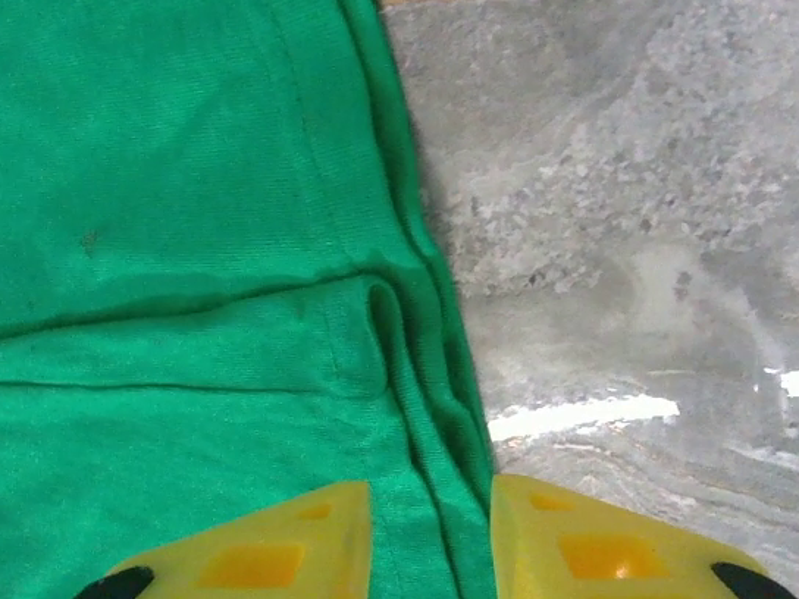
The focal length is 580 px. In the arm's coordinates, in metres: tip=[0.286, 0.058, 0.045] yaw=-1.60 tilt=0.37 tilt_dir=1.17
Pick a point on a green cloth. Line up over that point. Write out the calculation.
Green cloth: pixel (209, 325)
Spot straight below the gripper: (480, 412)
Gap right in the picture ≈ -0.062 m
Gap up in the picture ≈ 0.014 m
Picture right, in the arm's axes = (cos(yaw), sin(yaw)) = (cos(-1.60), sin(-1.60)) = (-0.029, -1.000)
Picture up, in the arm's axes = (-sin(yaw), cos(yaw)) = (1.000, -0.029)
Move = gap right × picture right + gap up × picture up = -0.062 × (-0.029, -1.000) + 0.014 × (1.000, -0.029) = (0.016, 0.062) m
New position = tip + move = (0.286, 0.058) + (0.016, 0.062) = (0.302, 0.120) m
Distance to move = √(0.016² + 0.062²) = 0.064 m
Already lined up (within 0.02 m)? 0.064 ≥ 0.02, so no
